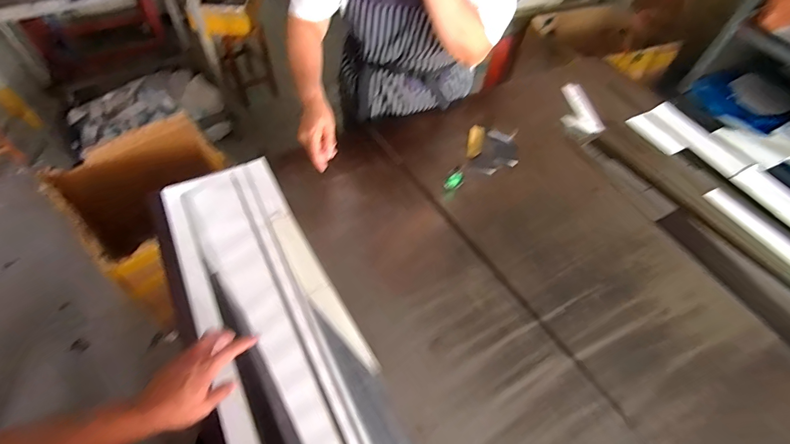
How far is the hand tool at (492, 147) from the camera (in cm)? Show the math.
Opposite edges: (467, 150), (517, 150)
True span parallel to the image plane ≈ 13.6 cm
Apparent span = 517 − 467 = 50 px
Focal length ≈ 390 px
Depth = focal length × true span / apparent span = 390 × 13.6 / 50 = 106.1 cm
